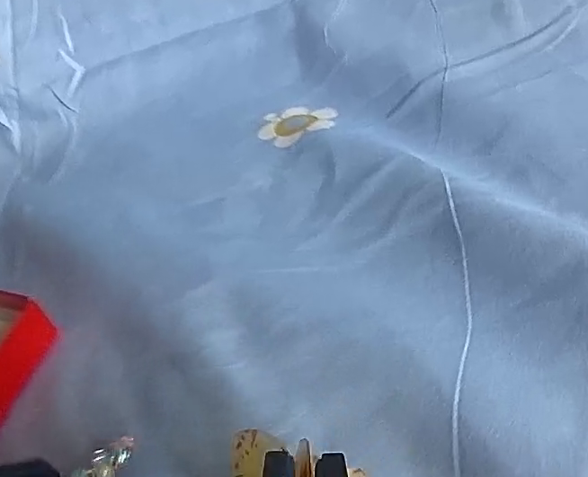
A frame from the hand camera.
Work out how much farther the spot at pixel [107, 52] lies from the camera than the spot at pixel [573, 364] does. About 0.26 metres.
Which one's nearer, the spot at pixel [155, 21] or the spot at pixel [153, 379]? The spot at pixel [153, 379].
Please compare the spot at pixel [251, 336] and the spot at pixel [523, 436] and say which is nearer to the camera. The spot at pixel [523, 436].
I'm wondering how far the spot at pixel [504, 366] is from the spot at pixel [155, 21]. About 0.36 metres.
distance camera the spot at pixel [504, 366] About 0.15 metres.
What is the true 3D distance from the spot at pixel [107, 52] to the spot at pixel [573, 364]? About 0.40 metres.
